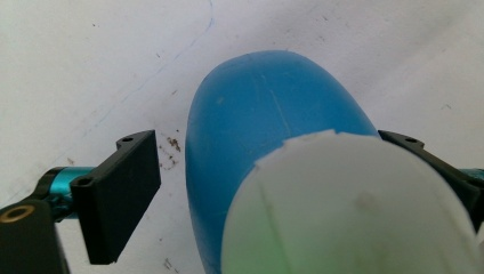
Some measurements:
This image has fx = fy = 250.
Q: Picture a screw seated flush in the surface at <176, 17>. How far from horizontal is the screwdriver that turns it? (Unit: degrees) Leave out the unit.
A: 90
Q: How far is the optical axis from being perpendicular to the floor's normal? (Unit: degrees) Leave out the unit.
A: 83
